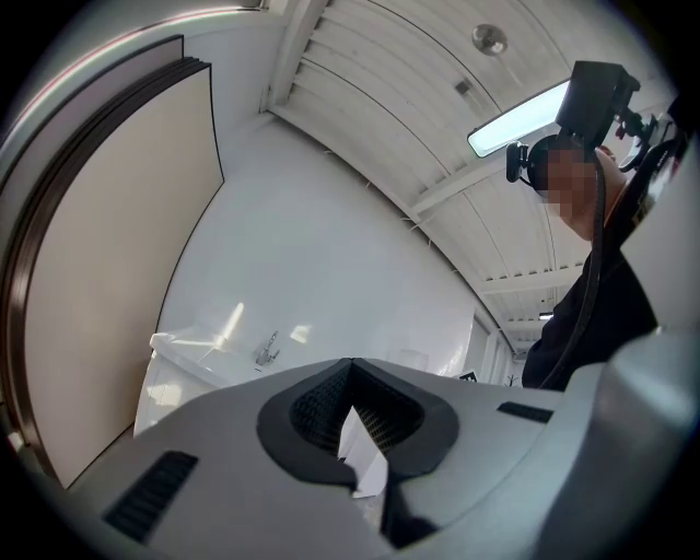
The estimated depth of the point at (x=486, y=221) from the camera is 5 ft.
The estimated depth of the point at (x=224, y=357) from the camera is 3 ft.
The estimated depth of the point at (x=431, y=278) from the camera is 7 ft.
